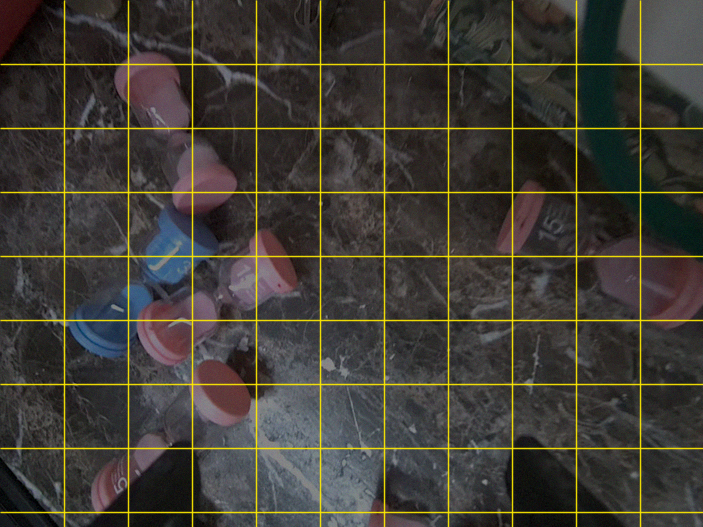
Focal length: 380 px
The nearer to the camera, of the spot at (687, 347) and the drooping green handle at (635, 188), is the drooping green handle at (635, 188).
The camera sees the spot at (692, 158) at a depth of 8 in.
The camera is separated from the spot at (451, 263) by 10 in.
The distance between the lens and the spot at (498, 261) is 10 in.
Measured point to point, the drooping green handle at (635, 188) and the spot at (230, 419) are 10 in apart.
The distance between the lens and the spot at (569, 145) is 10 in.
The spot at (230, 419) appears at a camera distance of 9 in.
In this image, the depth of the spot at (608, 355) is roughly 9 in.
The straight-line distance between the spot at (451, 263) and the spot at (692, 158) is 6 in.
